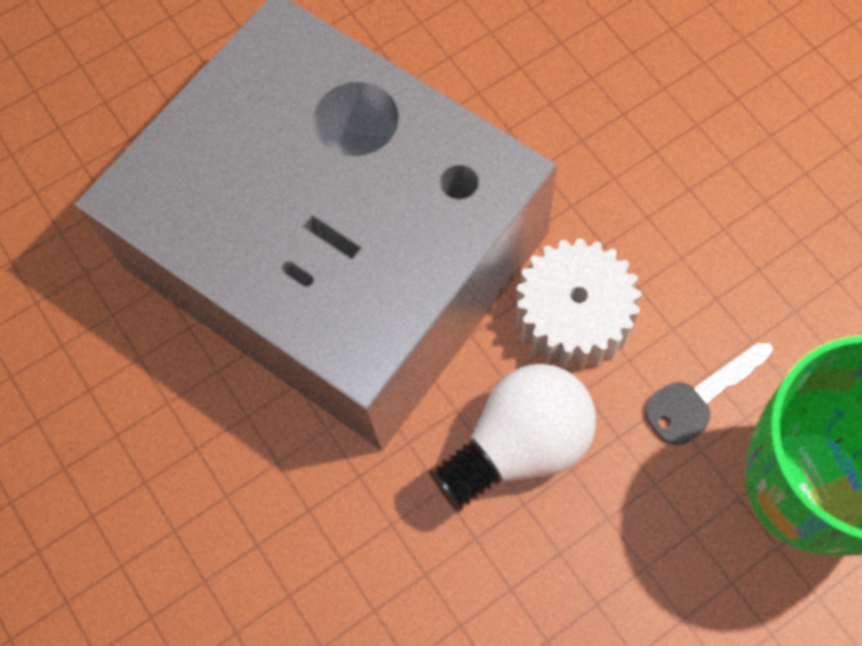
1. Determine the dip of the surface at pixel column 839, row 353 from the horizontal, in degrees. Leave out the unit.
89
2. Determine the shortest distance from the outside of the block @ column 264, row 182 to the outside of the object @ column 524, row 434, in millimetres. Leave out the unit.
19
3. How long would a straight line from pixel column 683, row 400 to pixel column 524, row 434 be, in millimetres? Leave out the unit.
65
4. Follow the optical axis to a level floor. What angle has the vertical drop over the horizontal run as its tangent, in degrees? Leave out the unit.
69
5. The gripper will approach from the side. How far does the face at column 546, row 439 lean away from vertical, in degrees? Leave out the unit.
55
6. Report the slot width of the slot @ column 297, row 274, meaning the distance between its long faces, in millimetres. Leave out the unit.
4
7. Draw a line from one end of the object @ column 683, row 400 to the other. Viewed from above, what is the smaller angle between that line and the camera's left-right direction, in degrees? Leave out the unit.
34
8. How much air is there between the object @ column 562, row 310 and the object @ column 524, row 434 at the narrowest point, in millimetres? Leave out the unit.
7
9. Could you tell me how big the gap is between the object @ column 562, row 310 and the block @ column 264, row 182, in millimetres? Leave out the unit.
5
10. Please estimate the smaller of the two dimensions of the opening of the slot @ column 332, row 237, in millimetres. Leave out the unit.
5
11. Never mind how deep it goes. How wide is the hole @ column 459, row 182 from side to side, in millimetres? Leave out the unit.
12
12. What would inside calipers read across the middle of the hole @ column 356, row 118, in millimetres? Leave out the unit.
27
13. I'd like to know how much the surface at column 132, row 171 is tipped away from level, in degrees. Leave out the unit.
0
